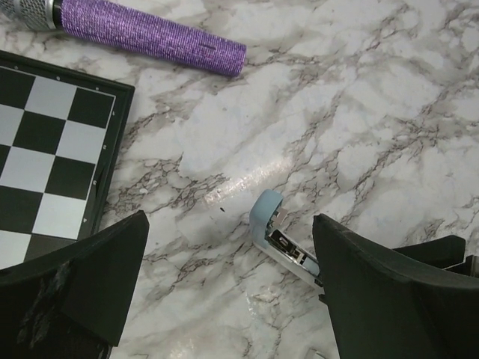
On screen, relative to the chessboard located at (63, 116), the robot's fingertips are lower.
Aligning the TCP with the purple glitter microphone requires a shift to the left.
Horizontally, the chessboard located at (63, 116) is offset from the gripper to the left.
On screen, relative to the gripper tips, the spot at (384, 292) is lower.
